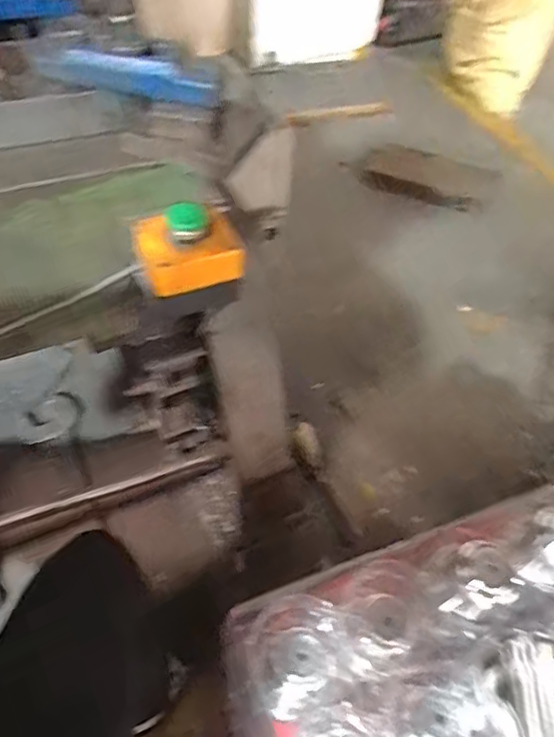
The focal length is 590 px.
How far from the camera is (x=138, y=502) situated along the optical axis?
1158 millimetres

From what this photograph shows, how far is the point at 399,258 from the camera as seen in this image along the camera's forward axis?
181.6 cm

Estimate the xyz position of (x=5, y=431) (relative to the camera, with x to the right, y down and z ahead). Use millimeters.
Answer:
(-558, 130, 1207)

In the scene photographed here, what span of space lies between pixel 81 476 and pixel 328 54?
6.446 feet

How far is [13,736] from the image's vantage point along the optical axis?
1.959 feet

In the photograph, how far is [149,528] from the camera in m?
1.13

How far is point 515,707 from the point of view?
395mm

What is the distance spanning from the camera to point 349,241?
183.0 cm

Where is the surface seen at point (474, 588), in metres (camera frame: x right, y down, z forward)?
(0.216, 0.241, 0.642)

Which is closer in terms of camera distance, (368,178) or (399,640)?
(399,640)

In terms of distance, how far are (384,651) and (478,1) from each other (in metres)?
2.24

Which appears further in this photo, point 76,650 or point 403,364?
point 403,364

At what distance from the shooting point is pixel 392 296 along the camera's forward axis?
1711 mm

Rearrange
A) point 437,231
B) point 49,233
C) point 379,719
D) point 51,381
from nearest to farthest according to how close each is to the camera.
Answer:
point 49,233, point 379,719, point 51,381, point 437,231

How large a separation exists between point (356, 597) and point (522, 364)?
38.33 inches

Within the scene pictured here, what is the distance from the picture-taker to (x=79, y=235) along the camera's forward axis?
1.809 ft

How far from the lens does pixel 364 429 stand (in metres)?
1.35

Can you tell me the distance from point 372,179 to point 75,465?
1229 millimetres

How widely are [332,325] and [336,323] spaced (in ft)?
0.07

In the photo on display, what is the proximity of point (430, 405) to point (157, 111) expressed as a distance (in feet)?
3.29

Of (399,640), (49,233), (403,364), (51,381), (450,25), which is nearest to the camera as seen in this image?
(49,233)

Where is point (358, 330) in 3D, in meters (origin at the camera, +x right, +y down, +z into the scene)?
(0.210, -0.099, 1.516)
